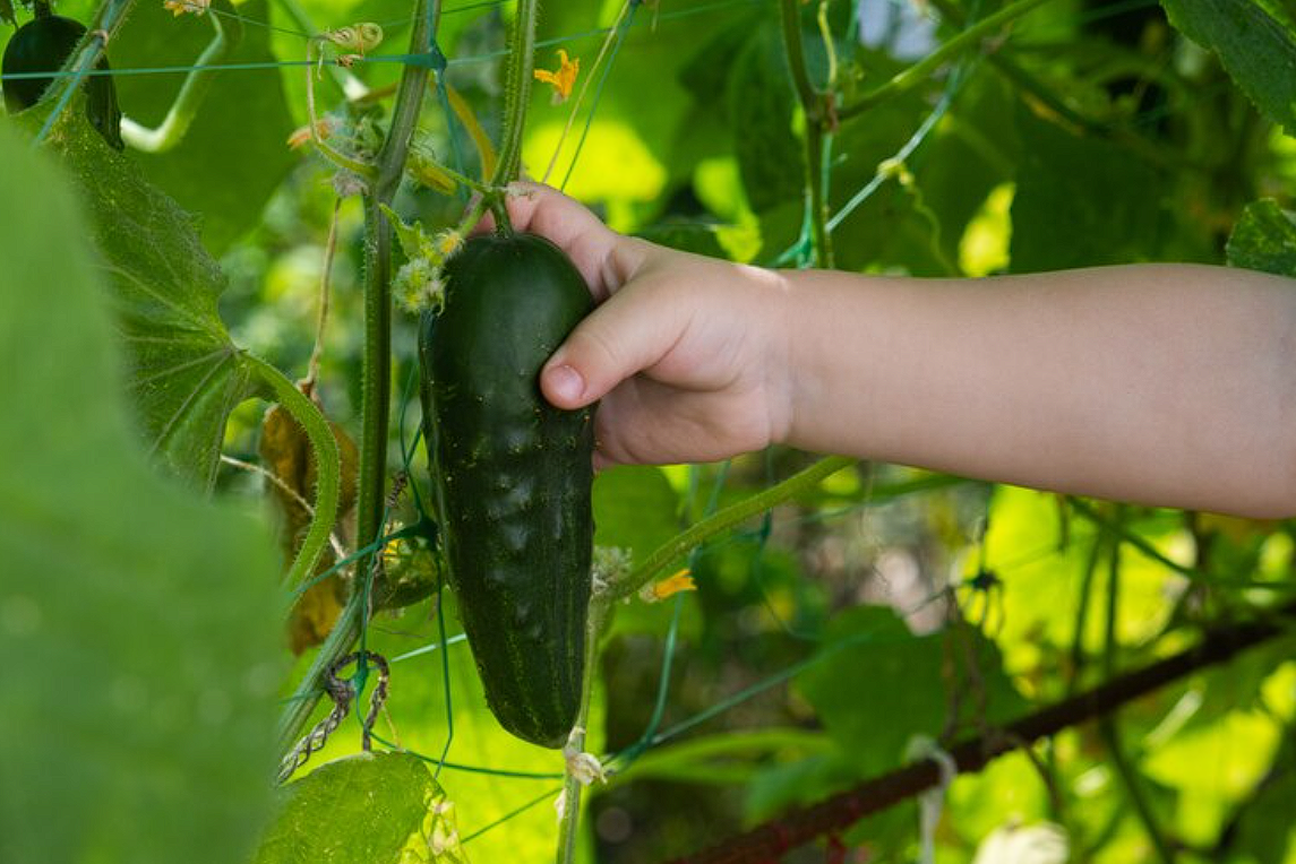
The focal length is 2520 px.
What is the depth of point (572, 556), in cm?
60.8
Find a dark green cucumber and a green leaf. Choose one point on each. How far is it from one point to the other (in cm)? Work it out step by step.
Dark green cucumber: pixel (512, 475), depth ≈ 58.7 cm
Green leaf: pixel (160, 304), depth ≈ 60.8 cm
Offset across the image ≈ 9.5 cm
Depth offset = 60.8 - 58.7 = 2.1 cm
Total distance = √(offset across the image² + depth offset²) = √(9.5² + 2.1²) = 9.7 cm
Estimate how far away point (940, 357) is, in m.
0.67
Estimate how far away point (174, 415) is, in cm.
61.4
